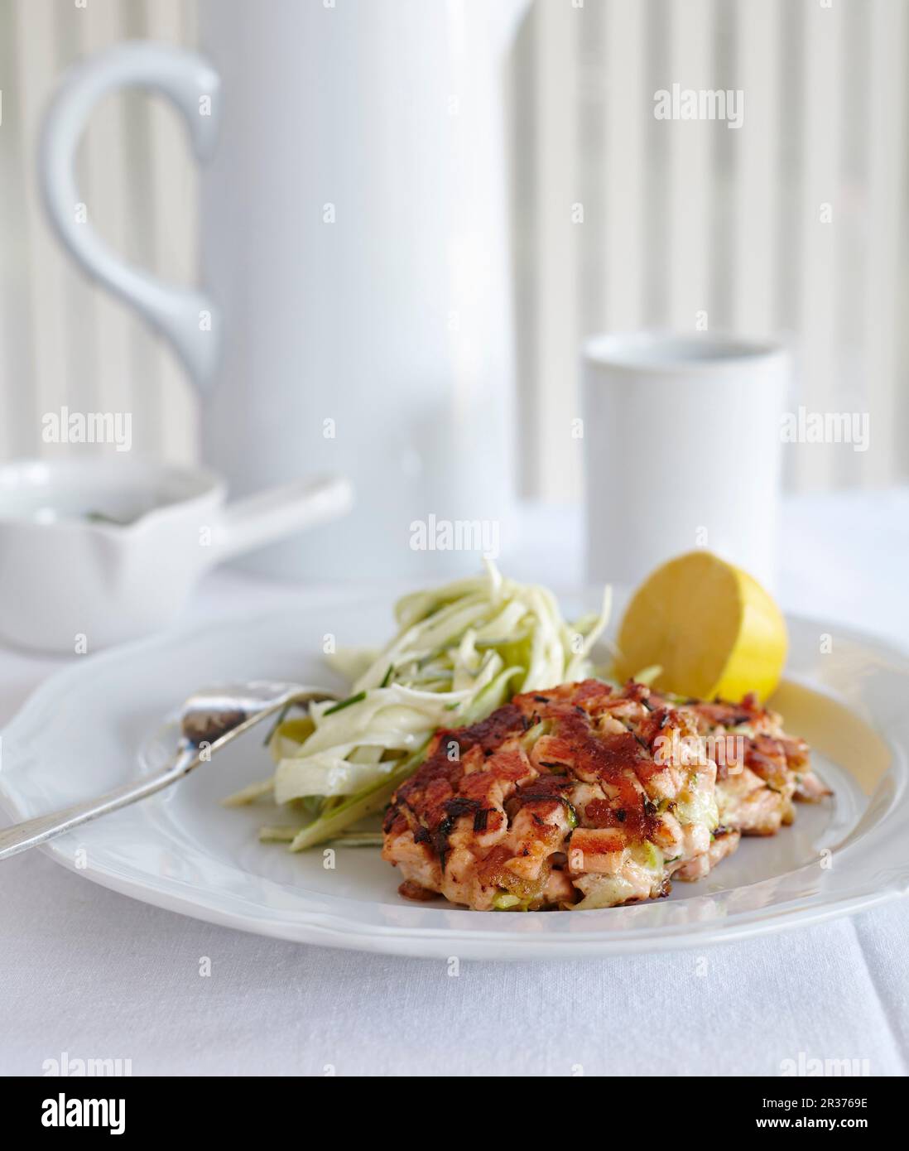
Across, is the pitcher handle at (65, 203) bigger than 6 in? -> no
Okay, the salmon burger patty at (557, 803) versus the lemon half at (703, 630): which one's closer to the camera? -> salmon burger patty
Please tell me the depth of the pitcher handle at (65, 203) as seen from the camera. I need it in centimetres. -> 75.6
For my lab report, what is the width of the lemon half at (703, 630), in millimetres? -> 53
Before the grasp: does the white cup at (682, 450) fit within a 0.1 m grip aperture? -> yes
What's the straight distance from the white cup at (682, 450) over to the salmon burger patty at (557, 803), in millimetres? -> 245
